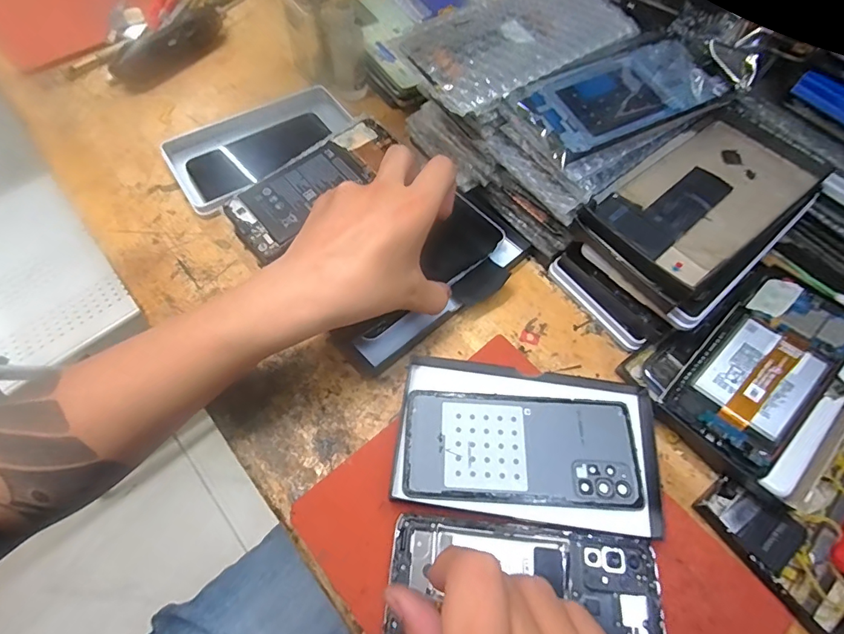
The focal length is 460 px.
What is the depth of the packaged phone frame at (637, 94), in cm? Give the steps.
Opposite edges: (532, 131), (712, 59)
Actual size: about 14.5 cm
Apparent size = sqrt((712 - 532)^2 + (131 - 59)^2) = 194 px
Distance from the camera = focal length * actual size / apparent size = 460 * 14.5 / 194 = 34.4 cm
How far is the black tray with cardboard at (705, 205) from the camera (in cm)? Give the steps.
Opposite edges: (632, 267), (767, 132)
Actual size: about 14.7 cm
Apparent size = sqrt((767 - 632)^2 + (267 - 132)^2) = 191 px
Distance from the camera = focal length * actual size / apparent size = 460 * 14.7 / 191 = 35.4 cm
